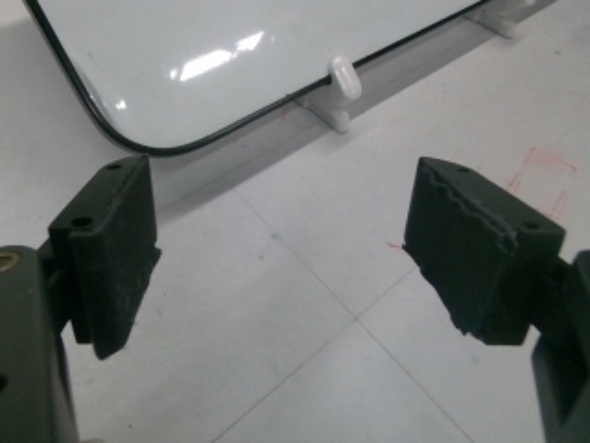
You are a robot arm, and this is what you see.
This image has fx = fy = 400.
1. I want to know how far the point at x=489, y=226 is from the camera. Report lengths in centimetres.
8.5
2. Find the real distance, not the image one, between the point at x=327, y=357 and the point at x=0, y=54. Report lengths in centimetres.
26.1
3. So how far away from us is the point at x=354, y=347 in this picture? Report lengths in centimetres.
15.8
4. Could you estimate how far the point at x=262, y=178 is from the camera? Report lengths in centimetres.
20.0
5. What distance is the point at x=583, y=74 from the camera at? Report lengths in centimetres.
28.4
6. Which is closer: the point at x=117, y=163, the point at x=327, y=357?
point at x=117, y=163
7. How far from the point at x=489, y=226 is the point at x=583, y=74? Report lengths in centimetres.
27.0
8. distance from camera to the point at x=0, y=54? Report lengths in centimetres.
23.1
